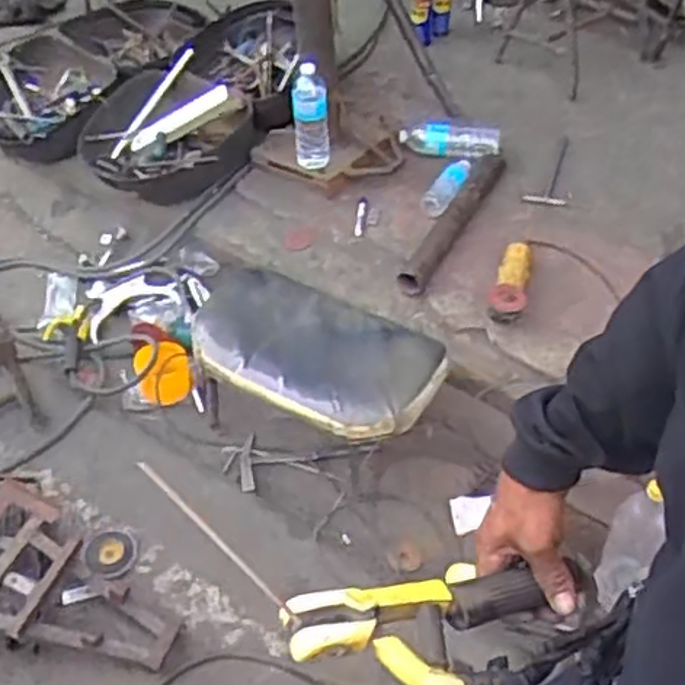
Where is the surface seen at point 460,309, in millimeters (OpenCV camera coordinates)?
(267, -76, 1938)

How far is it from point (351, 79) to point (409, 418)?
143.7cm

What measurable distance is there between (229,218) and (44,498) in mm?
892

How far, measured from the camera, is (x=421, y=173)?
227.5 centimetres

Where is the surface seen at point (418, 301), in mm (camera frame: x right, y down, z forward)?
(171, -92, 1931)

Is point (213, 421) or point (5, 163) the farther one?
point (5, 163)

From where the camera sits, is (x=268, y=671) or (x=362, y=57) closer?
(x=268, y=671)

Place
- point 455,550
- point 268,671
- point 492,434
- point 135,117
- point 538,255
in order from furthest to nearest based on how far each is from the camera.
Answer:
1. point 135,117
2. point 538,255
3. point 492,434
4. point 455,550
5. point 268,671

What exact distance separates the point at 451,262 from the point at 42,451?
101.3 cm

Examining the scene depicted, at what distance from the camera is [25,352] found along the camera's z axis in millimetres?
1987

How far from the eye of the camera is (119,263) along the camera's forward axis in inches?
86.86

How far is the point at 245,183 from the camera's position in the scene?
2.216 m

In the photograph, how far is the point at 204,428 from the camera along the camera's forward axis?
6.064 ft

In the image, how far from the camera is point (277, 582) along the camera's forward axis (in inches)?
59.90

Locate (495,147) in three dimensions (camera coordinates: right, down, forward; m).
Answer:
(0.413, -0.527, 2.314)

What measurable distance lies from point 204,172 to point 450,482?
103.3cm

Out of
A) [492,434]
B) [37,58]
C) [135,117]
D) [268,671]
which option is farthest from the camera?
[37,58]

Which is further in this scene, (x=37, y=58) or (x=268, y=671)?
(x=37, y=58)

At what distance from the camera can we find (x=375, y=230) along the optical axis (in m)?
2.095

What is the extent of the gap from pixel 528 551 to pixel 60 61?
7.670ft

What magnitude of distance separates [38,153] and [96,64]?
48.3 cm

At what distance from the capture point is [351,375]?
1.552 meters

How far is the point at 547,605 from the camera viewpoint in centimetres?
66.9
